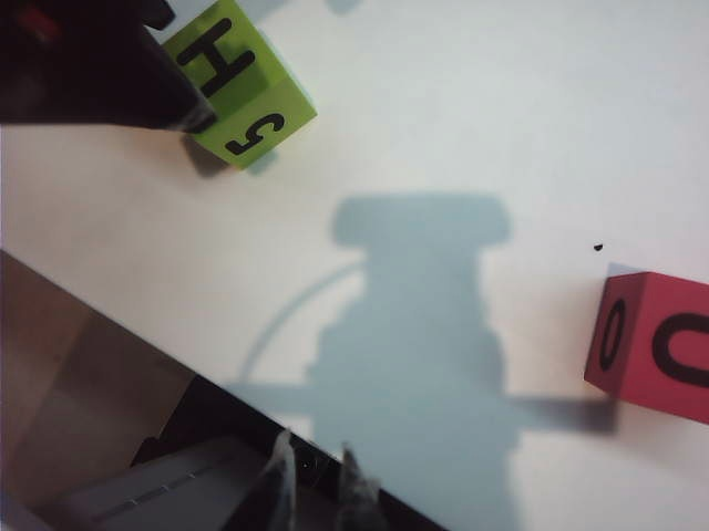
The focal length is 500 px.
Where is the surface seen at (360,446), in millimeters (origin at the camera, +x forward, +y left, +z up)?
(251, 0, -91)

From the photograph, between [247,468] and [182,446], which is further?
[182,446]

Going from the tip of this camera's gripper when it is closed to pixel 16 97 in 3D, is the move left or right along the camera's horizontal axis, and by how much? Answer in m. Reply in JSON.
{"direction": "left", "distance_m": 0.087}

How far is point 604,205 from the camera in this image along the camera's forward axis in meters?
0.241

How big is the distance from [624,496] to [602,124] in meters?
0.174

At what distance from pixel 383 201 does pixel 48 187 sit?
0.645 ft

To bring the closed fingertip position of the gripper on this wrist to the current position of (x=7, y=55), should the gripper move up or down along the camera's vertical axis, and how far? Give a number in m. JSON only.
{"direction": "up", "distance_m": 0.085}

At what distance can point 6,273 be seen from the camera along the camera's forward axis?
117.3cm

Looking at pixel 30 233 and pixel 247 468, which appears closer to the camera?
pixel 30 233

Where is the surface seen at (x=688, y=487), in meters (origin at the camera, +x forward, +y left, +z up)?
(0.225, -0.147, -0.100)

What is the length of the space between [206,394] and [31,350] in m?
0.561

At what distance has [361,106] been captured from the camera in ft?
0.870

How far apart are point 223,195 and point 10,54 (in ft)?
0.526

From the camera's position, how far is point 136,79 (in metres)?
0.168

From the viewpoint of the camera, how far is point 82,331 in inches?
44.26

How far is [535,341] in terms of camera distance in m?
0.241

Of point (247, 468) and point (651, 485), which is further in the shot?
point (247, 468)

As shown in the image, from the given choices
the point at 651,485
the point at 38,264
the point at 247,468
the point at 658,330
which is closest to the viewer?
the point at 658,330

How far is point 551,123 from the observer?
24.8 centimetres

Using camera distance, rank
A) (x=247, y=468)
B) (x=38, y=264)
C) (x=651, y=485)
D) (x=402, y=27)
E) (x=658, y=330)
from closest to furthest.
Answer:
(x=658, y=330) < (x=651, y=485) < (x=402, y=27) < (x=38, y=264) < (x=247, y=468)

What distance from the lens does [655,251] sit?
0.235m

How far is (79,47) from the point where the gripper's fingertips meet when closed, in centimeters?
13.4

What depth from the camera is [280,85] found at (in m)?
0.225

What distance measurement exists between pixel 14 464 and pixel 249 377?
1202 mm

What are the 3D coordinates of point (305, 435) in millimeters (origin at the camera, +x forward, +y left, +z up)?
(256, 28, -87)

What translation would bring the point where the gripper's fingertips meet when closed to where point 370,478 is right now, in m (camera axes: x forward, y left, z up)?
(0.154, -0.014, -0.069)

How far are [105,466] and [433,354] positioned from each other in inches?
43.46
